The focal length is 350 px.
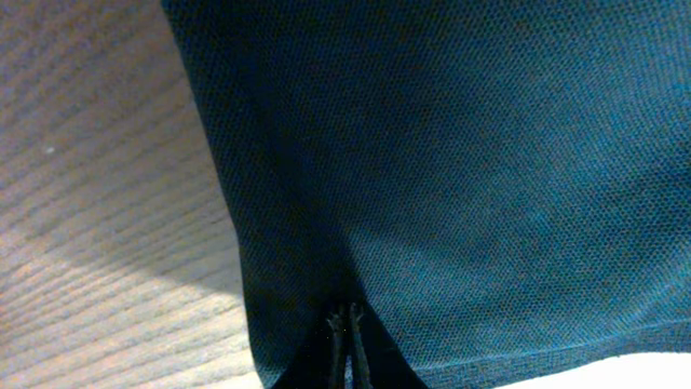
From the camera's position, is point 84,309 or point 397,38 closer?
point 397,38

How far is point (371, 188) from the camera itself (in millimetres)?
84

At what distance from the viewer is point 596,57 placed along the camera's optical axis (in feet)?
0.235

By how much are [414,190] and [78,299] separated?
99 millimetres

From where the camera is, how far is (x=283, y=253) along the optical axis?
0.089m

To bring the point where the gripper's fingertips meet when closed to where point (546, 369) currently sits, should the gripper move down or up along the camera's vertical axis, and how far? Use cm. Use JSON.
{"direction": "down", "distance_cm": 2.0}

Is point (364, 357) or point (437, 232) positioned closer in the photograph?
point (364, 357)

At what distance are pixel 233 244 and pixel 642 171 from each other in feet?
0.331

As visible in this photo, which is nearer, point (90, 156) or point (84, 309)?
point (90, 156)

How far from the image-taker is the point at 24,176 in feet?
0.272

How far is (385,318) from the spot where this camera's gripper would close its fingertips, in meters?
0.012

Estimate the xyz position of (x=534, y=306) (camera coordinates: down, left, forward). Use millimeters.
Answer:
(31, -52, 97)

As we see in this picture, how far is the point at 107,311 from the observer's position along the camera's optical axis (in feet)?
0.331

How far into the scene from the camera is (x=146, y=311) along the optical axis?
0.330 feet

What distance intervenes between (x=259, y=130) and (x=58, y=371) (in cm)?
10.8

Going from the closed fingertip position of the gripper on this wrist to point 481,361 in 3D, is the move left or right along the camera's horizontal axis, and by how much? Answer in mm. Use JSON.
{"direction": "right", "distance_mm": 41}

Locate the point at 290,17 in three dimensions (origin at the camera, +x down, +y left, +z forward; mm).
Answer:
(-35, 11, 68)

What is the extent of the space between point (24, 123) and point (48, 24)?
2.4cm

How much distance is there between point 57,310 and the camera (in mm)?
101

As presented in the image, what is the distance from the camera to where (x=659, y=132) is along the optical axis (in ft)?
0.255

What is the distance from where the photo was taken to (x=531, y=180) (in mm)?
83

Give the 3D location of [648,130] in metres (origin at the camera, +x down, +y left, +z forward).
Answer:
(-0.014, -0.067, 0.078)

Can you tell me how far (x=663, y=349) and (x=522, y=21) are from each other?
0.106 metres

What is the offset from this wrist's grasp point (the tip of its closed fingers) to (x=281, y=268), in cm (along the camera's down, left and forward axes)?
(-1.5, 1.6, -0.5)
